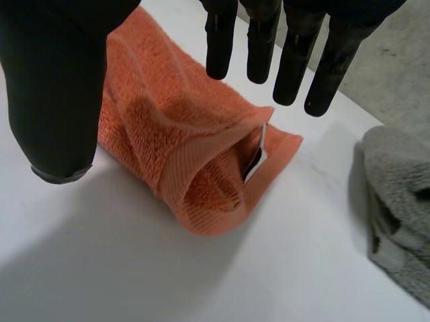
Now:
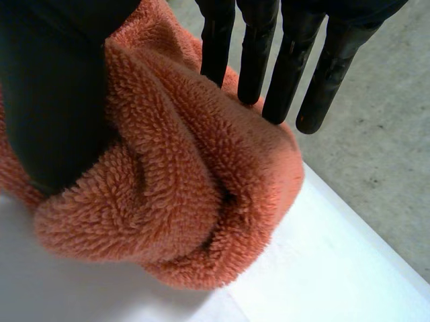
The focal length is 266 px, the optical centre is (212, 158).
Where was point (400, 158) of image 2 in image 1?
out of view
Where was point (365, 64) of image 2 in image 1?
out of view
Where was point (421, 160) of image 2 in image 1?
out of view
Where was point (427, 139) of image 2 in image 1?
out of view
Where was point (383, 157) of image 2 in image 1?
out of view
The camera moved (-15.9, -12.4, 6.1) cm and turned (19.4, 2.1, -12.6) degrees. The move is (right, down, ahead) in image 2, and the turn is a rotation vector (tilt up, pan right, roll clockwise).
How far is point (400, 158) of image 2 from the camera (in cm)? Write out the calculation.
Match in image 1: out of view, so can't triangulate
Estimated depth ~ 54.6 cm
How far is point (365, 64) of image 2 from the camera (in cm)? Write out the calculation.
Match in image 1: out of view, so can't triangulate
Estimated depth ~ 57.4 cm
